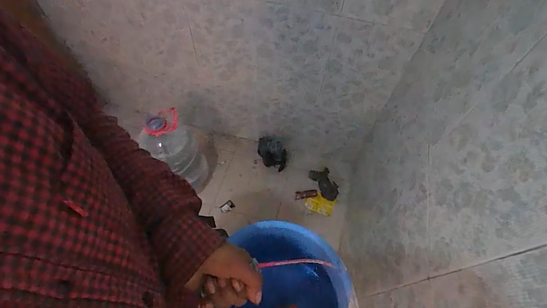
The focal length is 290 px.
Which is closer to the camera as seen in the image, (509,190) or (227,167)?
(509,190)

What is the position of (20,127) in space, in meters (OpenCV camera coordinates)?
(-0.150, -0.016, 0.170)

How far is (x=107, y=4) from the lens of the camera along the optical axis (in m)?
1.01

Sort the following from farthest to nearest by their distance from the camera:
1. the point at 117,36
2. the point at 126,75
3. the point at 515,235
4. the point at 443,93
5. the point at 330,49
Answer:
the point at 126,75 > the point at 117,36 > the point at 330,49 > the point at 443,93 > the point at 515,235

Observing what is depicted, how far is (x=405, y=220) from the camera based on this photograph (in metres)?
0.59

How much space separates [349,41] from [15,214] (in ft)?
2.88

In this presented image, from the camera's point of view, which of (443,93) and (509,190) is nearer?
(509,190)

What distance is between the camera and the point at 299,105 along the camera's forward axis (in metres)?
1.16

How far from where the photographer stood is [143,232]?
0.30m

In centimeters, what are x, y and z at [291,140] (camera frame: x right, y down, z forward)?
(8.6, -6.5, 135.1)

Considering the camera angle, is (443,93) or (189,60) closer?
(443,93)

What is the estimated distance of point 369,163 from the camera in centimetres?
127.5

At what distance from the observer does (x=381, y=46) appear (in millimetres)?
837

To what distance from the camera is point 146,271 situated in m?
0.26

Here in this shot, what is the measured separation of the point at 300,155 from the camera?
1.40 metres

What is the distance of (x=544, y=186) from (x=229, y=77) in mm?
1022

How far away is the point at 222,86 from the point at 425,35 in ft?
2.48

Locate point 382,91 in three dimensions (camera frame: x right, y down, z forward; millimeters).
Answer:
(370, -214, 975)

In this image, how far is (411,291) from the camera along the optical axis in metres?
0.51

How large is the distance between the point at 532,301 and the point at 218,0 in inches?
37.60

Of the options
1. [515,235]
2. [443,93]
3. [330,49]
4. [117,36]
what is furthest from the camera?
[117,36]

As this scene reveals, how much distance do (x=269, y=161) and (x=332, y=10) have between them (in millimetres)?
739

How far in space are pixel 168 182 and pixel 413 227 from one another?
460mm
